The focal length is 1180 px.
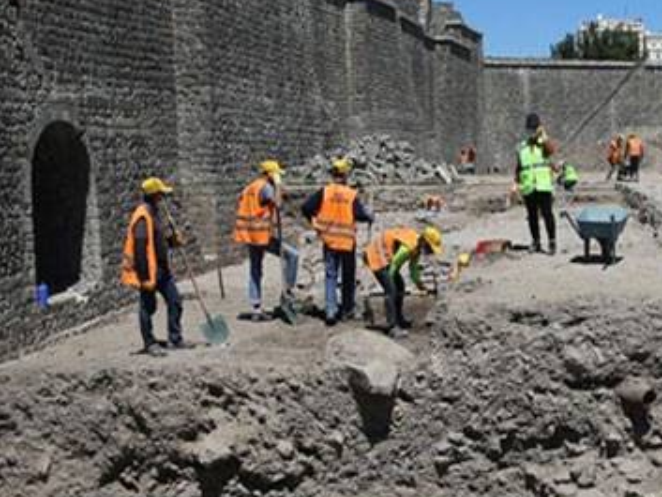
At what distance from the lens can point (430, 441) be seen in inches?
323

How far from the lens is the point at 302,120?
2511cm

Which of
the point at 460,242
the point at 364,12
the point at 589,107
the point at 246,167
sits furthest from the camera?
the point at 589,107

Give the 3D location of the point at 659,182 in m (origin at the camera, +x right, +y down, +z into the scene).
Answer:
(7.22, -1.47, 25.31)

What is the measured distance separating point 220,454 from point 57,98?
9.28m

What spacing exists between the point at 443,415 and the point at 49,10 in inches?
397

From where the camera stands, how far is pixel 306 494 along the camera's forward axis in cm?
820

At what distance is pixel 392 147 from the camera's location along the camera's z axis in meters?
26.8

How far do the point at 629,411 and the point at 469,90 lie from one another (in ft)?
109

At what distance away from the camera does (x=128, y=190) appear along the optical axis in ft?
59.9

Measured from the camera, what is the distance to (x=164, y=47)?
19.6 meters

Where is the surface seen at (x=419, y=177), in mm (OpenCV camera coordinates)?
(1858, -1503, 24851)

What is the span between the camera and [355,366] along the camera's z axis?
26.6 ft

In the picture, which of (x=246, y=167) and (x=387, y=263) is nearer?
(x=387, y=263)

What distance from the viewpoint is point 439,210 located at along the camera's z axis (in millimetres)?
20514

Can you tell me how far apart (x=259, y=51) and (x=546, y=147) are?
12.0m

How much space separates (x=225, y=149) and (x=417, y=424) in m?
13.4

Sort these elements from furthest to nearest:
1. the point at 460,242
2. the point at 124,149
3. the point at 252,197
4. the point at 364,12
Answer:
the point at 364,12
the point at 124,149
the point at 460,242
the point at 252,197

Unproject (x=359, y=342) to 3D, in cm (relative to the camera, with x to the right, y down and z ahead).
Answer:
(20, 66, 841)

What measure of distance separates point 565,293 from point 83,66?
33.3 feet

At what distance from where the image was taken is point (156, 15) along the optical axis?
767 inches

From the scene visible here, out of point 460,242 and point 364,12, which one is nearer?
point 460,242

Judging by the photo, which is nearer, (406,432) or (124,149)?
(406,432)
